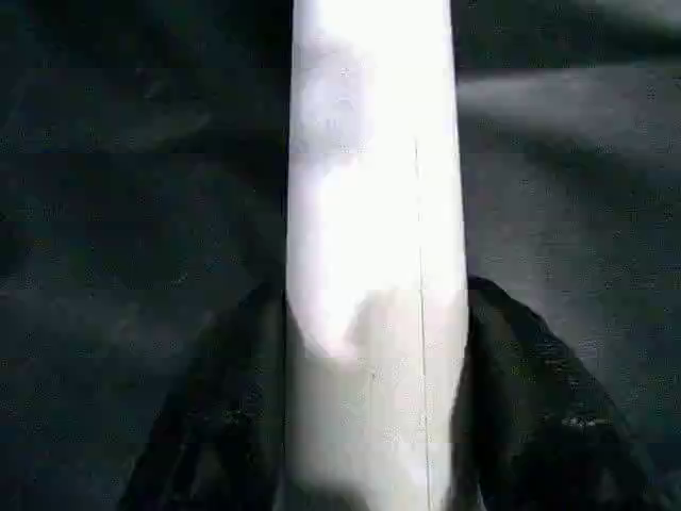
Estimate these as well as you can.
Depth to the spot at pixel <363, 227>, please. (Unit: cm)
8.4
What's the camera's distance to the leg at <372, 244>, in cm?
8.3
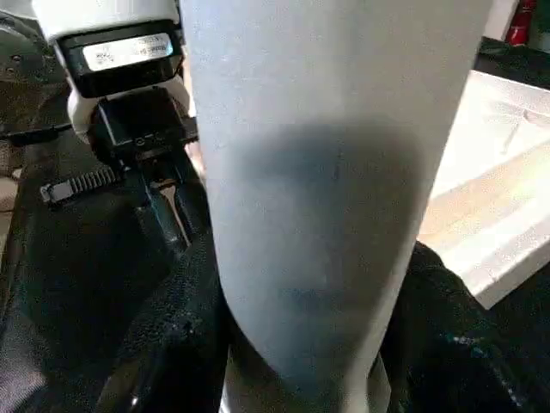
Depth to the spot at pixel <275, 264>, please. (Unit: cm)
6.3
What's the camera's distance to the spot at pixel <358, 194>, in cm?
5.5
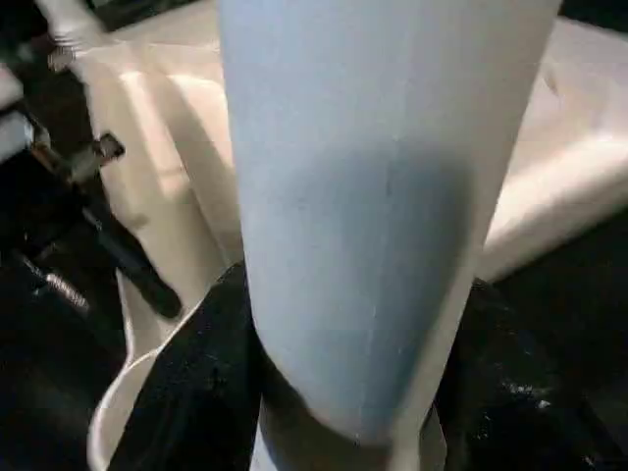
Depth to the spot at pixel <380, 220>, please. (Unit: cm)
5.2
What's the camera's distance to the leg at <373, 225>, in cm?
5.3
